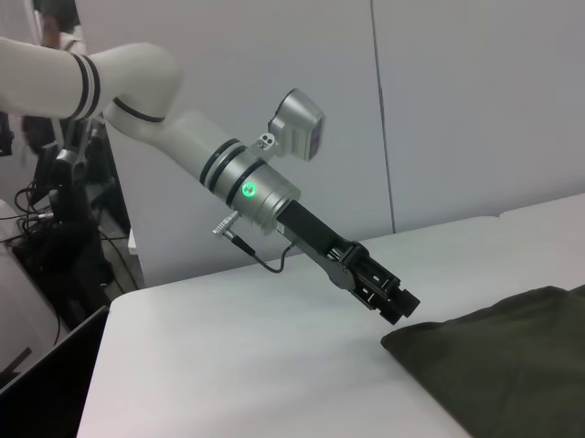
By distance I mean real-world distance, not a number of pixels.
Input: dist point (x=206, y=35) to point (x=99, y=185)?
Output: 119.7cm
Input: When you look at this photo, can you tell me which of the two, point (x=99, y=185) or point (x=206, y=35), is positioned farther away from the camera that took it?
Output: point (x=99, y=185)
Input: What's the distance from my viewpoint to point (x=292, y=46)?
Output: 77.0cm
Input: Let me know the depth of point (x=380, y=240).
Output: 84.9cm
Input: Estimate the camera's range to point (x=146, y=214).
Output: 80.9cm
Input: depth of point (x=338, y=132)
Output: 82.1cm
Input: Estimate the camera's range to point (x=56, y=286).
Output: 178.0cm
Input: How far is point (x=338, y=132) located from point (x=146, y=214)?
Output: 30.6cm
